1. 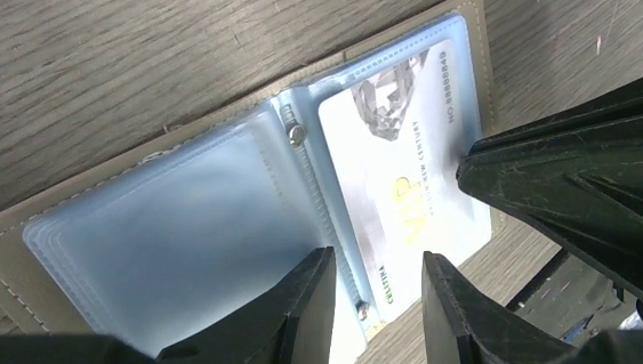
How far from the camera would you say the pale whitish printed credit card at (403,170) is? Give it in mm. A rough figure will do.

159

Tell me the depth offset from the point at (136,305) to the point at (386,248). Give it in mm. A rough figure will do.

42

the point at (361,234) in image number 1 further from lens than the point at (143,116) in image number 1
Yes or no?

yes

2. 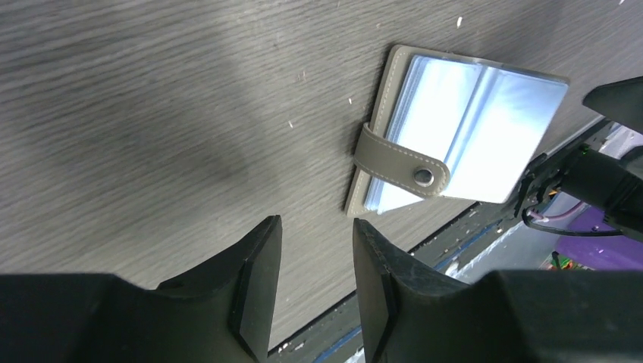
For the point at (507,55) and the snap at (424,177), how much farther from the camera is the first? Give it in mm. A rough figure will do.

67

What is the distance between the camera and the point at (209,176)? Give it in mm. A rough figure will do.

141

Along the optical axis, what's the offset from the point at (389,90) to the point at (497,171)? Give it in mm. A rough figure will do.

70

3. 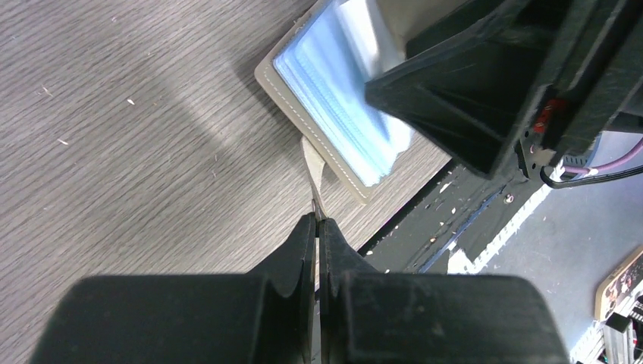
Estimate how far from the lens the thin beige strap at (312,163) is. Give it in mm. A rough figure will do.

188

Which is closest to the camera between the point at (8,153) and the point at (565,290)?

point at (8,153)

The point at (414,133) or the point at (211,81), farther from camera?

point at (414,133)

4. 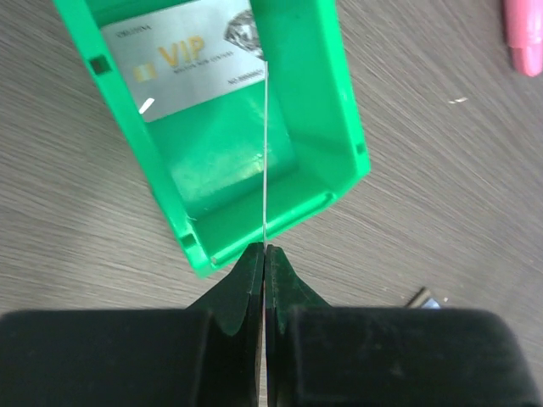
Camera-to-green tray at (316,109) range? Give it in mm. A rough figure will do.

228

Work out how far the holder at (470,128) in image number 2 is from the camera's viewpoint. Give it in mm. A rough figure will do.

221

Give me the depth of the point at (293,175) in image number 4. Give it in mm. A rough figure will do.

287

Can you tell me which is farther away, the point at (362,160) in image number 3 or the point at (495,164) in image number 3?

point at (362,160) in image number 3

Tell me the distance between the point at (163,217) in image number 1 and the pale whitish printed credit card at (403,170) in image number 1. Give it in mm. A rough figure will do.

75

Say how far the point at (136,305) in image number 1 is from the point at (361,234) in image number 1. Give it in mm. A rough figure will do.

67

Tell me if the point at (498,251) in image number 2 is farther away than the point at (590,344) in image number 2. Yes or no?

yes

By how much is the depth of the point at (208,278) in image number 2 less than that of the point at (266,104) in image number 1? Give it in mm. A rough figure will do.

57

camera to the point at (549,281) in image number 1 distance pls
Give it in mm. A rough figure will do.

254

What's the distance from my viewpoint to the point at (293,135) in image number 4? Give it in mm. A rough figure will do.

274

